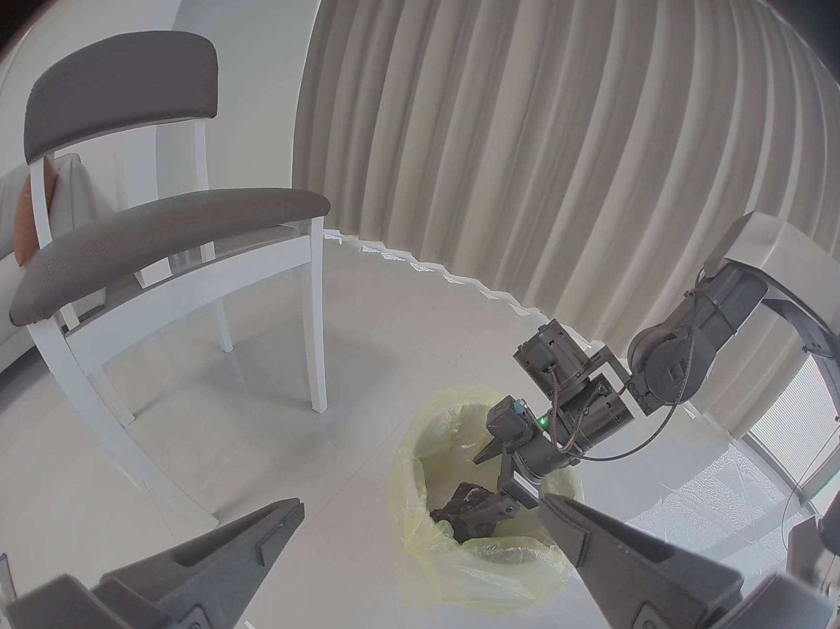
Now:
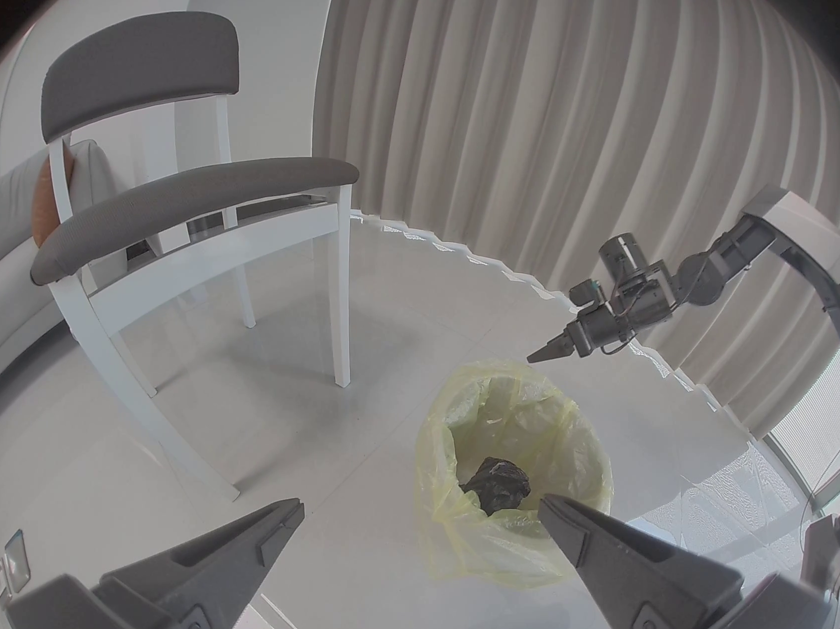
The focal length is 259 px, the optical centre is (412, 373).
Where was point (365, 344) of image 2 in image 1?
[342, 368]
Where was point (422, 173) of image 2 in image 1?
[400, 194]
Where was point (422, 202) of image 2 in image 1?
[399, 223]
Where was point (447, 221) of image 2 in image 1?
[423, 242]
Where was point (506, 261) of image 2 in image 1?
[482, 280]
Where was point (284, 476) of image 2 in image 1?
[263, 504]
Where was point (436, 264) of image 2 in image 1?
[413, 284]
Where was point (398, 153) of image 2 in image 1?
[376, 174]
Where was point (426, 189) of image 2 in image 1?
[404, 210]
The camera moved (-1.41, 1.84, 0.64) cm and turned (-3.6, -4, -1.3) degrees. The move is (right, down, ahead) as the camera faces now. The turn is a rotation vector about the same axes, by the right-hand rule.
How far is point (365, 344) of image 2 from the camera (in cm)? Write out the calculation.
Match in image 1: (342, 368)
Lens distortion: small
Corrected for the turn = (342, 368) rotated by (3.6, 4, 1.3) degrees = (361, 351)
Parallax in y = 351 - 344 = 7 px, too small to triangulate
Depth ≈ 72.6 cm
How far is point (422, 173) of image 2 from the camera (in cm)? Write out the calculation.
Match in image 1: (400, 194)
Lens distortion: too large to triangulate
Depth ≈ 124.2 cm
